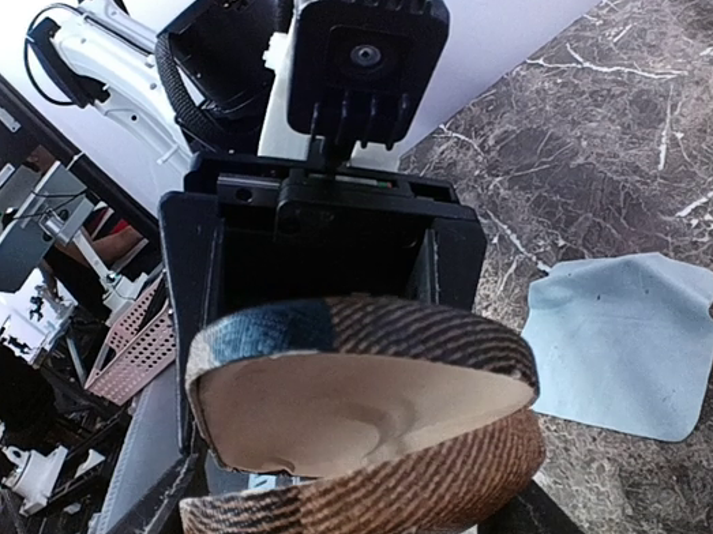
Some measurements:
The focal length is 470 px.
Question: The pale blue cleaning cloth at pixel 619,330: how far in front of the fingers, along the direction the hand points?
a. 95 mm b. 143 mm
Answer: b

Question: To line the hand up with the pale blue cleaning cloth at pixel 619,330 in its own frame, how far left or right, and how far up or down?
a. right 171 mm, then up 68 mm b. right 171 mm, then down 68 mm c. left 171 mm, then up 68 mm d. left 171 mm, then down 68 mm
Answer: b

